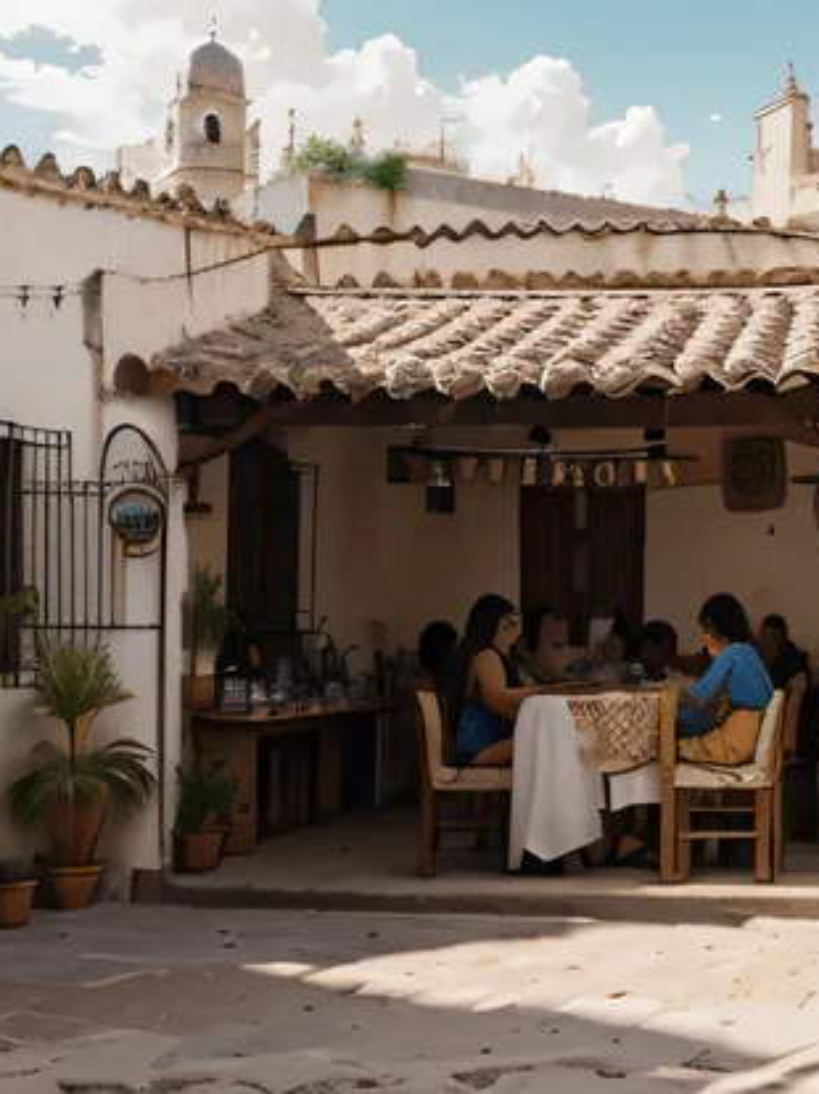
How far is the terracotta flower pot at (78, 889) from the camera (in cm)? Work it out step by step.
Endpoints: (45, 878), (102, 878)
True size ≈ 29.4 cm
Size in pixels = 102 − 45 = 57 px
Focal length ≈ 1890 px
Depth = focal length × true size / size in pixels = 1890 × 29.4 / 57 = 974.8 cm
